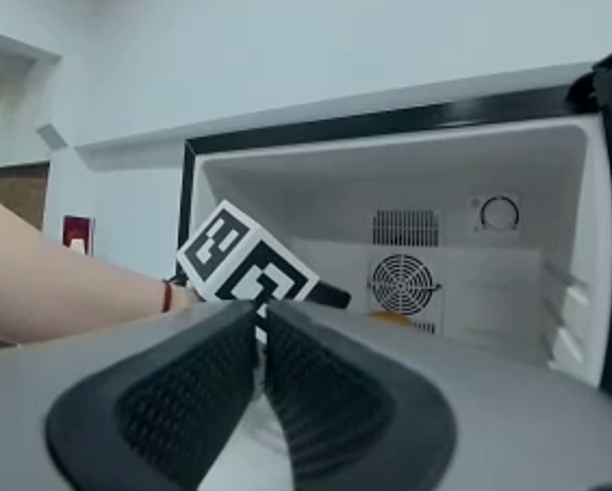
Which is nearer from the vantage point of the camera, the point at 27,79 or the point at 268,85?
the point at 268,85

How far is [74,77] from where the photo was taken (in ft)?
5.266

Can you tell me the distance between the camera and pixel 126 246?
1525mm

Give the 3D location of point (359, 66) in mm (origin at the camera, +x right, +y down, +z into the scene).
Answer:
(172, -513, 869)

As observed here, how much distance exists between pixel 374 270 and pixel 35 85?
345.1 cm

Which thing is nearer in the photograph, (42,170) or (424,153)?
(424,153)

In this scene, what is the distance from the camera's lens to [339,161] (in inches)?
12.49

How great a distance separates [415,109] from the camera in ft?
0.786

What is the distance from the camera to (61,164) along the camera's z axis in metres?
1.668

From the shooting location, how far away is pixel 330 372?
0.093 meters

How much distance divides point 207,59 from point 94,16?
1430mm

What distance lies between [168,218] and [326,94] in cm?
88.0

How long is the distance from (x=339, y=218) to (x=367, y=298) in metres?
0.123

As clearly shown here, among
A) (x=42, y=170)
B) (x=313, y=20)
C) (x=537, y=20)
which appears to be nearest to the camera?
(x=537, y=20)

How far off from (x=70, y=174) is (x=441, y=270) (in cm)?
205.7

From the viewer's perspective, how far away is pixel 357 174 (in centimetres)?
38.0

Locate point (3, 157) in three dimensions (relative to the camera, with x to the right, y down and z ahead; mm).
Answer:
(-3325, -753, 2630)

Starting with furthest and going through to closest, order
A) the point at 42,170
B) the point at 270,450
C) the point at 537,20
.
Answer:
the point at 42,170, the point at 537,20, the point at 270,450

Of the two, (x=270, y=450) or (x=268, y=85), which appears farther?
(x=268, y=85)

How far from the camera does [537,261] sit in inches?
14.79

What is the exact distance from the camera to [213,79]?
1125 mm

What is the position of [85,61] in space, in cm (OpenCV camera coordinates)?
(-148.1, -116.4, 164.7)

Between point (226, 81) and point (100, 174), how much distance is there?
3.530 ft
